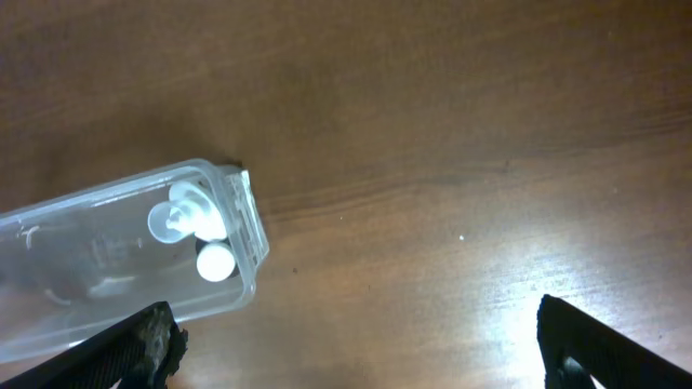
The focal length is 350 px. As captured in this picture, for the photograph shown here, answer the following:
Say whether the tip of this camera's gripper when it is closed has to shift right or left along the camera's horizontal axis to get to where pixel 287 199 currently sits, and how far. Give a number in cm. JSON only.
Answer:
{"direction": "left", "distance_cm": 6.1}

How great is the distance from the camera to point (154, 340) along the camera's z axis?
8.4 centimetres

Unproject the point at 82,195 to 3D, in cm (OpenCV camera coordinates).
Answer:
(-30.1, 0.2, 40.3)

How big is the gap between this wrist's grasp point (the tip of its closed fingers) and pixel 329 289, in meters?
0.317

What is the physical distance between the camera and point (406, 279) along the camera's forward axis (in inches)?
15.50

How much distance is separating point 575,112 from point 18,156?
61.6 centimetres

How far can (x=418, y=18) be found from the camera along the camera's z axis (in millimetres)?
348

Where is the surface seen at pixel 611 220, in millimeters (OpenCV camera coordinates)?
(283, 29, 367)

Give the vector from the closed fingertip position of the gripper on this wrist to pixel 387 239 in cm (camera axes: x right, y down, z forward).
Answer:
(5.0, 1.6, 29.3)

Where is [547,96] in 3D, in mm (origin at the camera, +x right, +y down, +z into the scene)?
(206, -97, 351)

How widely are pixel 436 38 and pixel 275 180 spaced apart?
0.223 metres

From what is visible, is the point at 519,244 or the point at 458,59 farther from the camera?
the point at 519,244

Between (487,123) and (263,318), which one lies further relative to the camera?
(263,318)

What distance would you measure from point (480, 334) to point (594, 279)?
0.446 ft

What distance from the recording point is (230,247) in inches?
12.10

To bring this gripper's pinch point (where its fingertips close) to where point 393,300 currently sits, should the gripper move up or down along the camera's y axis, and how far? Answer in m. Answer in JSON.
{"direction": "down", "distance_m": 0.088}

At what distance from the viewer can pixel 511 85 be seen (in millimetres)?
352

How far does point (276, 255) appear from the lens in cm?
40.0

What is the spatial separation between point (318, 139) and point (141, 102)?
20.0 centimetres

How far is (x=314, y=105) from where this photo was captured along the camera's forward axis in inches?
14.53

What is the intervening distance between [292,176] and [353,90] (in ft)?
0.368

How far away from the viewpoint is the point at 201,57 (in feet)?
1.213

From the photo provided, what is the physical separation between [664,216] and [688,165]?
55 mm

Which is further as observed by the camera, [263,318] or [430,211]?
[263,318]

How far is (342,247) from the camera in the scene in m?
0.393
